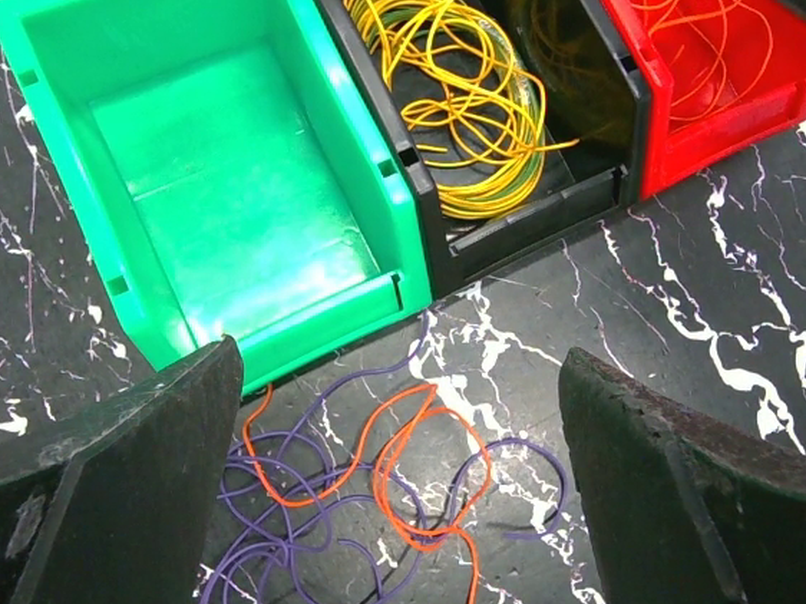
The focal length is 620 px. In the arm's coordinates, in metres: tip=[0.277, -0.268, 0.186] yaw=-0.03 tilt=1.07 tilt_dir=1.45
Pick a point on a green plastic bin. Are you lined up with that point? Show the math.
Green plastic bin: pixel (244, 207)
Where the gripper would land, going straight down: (348, 373)
Gap right in the image ≈ -0.055 m
Gap up in the image ≈ 0.083 m
Image right, in the arm's axes = (cos(yaw), sin(yaw)) = (cos(-0.03), sin(-0.03)) = (1.000, -0.030)
Image up, in the arm's axes = (-sin(yaw), cos(yaw)) = (0.030, 1.000)
Move = gap right · image right + gap up · image up = -0.055 · (1.000, -0.030) + 0.083 · (0.030, 1.000) = (-0.053, 0.085) m
New position = tip + move = (0.277, -0.268) + (-0.053, 0.085) = (0.224, -0.183) m
Distance to move = √((-0.053)² + 0.085²) = 0.100 m
Lined up (within 0.02 m)? 0.100 ≥ 0.02, so no
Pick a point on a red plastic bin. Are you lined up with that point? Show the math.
Red plastic bin: pixel (687, 144)
Where the gripper would land, going straight down: (348, 373)
Gap right in the image ≈ 0.164 m
Gap up in the image ≈ 0.113 m
Image right, in the arm's axes = (cos(yaw), sin(yaw)) = (cos(-0.03), sin(-0.03)) = (1.000, -0.030)
Image up, in the arm's axes = (-sin(yaw), cos(yaw)) = (0.030, 1.000)
Move = gap right · image right + gap up · image up = 0.164 · (1.000, -0.030) + 0.113 · (0.030, 1.000) = (0.167, 0.108) m
New position = tip + move = (0.277, -0.268) + (0.167, 0.108) = (0.444, -0.160) m
Distance to move = √(0.167² + 0.108²) = 0.199 m
Lined up (within 0.02 m)? 0.199 ≥ 0.02, so no
